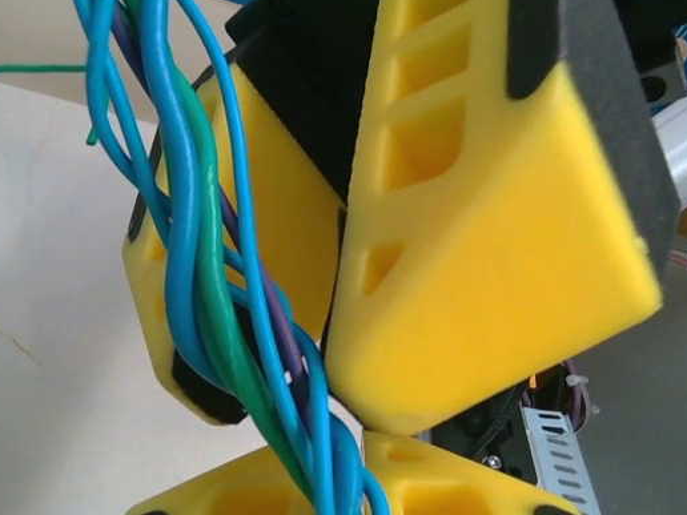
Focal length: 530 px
The spot at (x=396, y=511) — depth? Answer: roughly 6.6 cm
Pick the nearer of the spot at (x=653, y=351) and the spot at (x=308, y=173). Answer: the spot at (x=308, y=173)
What's the depth of the spot at (x=310, y=245) in this frame? Answer: roughly 10.9 cm
The spot at (x=653, y=351) from the spot at (x=211, y=355), distance? Answer: roughly 55.0 cm
From the spot at (x=396, y=511), how far is the spot at (x=507, y=248)? Answer: roughly 3.8 cm
Order the spot at (x=183, y=411) and the spot at (x=211, y=355) by distance to the camera: which is closest? Answer: the spot at (x=211, y=355)
